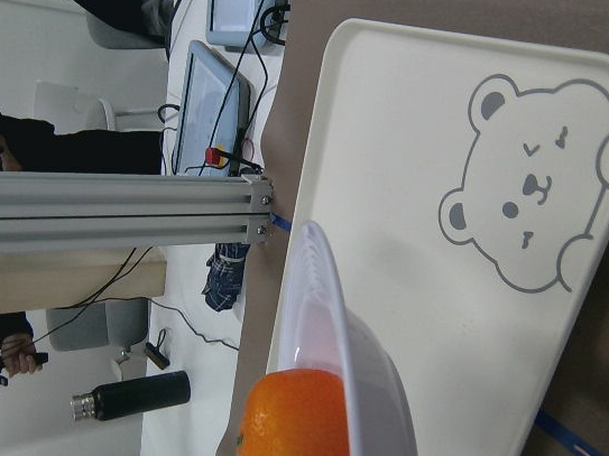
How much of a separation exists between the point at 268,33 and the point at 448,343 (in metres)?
0.478

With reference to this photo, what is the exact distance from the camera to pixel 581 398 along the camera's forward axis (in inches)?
10.11

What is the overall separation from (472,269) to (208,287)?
0.606m

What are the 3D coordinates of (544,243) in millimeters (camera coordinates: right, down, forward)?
(126, 8, 270)

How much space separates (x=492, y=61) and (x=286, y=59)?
24.3 cm

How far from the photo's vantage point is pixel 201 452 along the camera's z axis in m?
1.051

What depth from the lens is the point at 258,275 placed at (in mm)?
554

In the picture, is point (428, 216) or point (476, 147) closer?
point (476, 147)

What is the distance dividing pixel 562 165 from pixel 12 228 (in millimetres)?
395

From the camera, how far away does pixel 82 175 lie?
43.9 cm

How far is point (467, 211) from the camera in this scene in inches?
12.33

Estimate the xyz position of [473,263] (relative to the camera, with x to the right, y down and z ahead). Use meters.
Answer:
(0.102, 0.022, 0.310)

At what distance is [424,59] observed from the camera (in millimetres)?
339

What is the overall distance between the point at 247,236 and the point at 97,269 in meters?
0.731

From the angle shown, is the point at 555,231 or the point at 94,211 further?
the point at 94,211

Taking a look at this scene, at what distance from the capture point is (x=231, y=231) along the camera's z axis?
51.1 centimetres

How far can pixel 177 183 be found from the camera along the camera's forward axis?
1.560 ft

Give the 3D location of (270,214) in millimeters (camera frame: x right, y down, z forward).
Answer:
(-34, -13, 522)

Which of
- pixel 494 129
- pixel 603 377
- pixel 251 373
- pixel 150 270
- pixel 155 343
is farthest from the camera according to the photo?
pixel 155 343

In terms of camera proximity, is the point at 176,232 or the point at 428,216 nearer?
the point at 428,216

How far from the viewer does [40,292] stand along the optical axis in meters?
1.089

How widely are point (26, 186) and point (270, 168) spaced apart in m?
0.216

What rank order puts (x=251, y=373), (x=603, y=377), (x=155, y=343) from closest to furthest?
(x=603, y=377), (x=251, y=373), (x=155, y=343)
